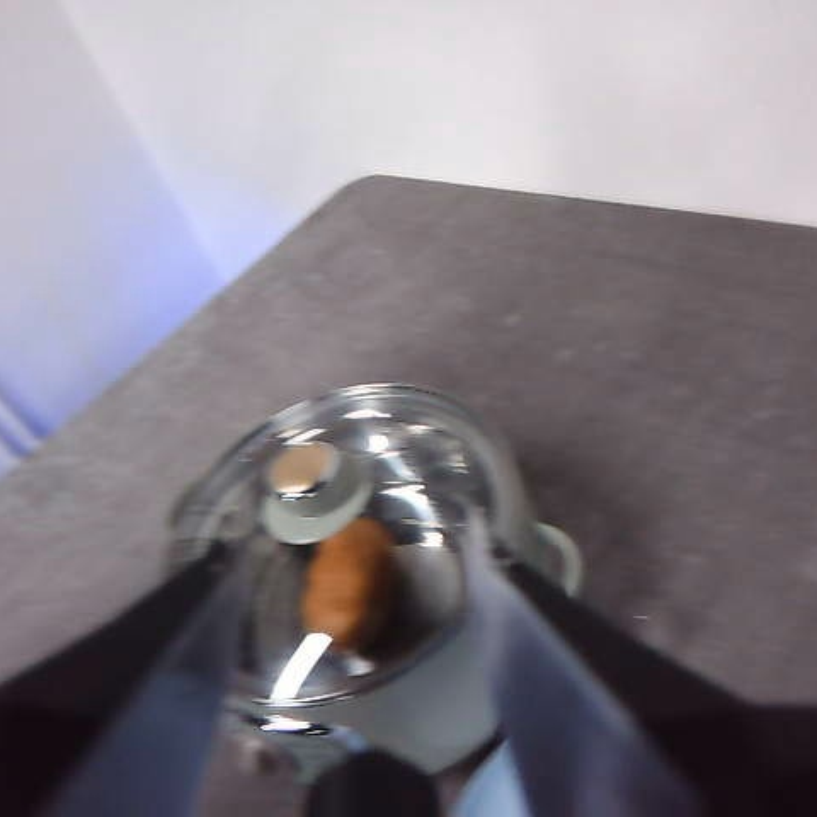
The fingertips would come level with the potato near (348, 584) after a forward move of 12.0 in.
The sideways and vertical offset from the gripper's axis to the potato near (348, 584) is 0.3 in to the left and 8.5 in down.
